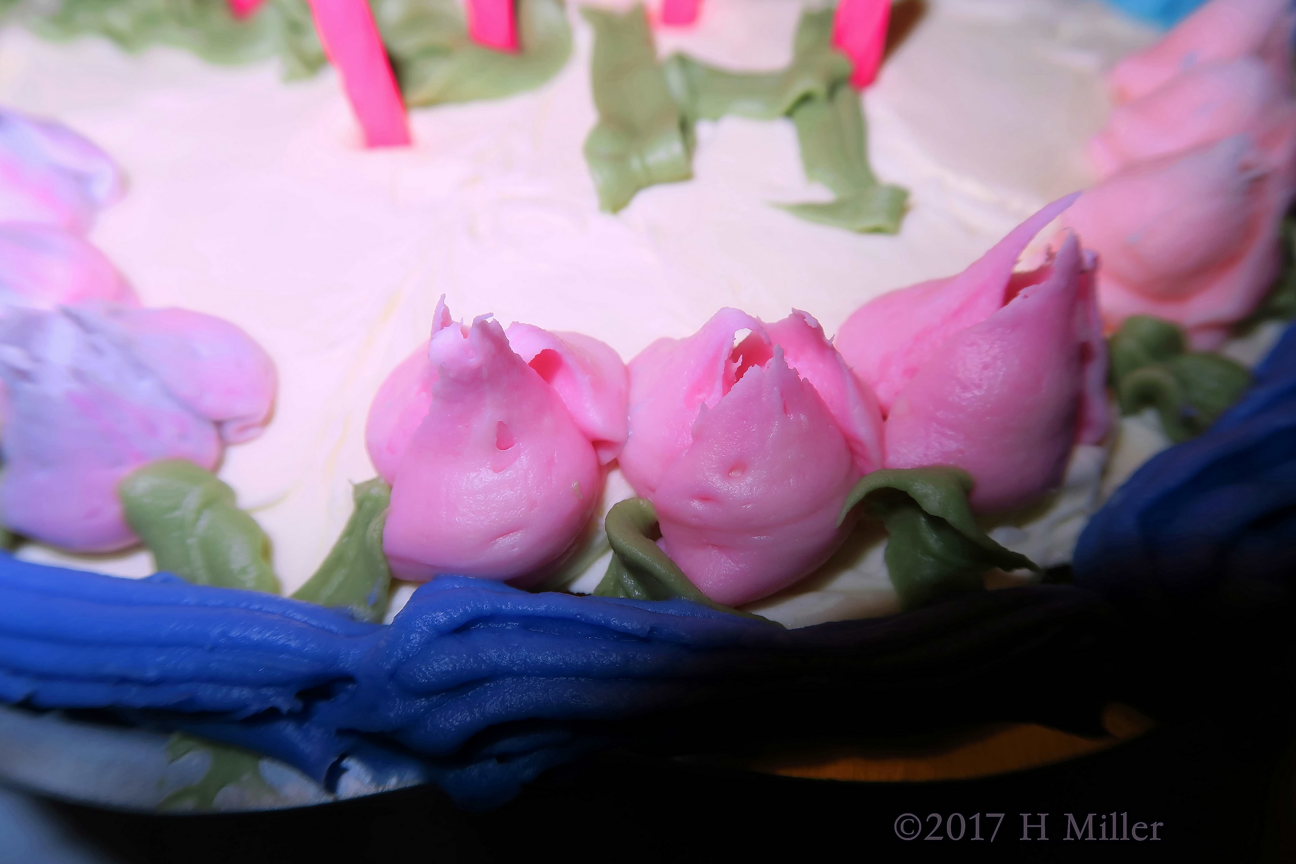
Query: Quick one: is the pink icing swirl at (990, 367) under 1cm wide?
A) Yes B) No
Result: B
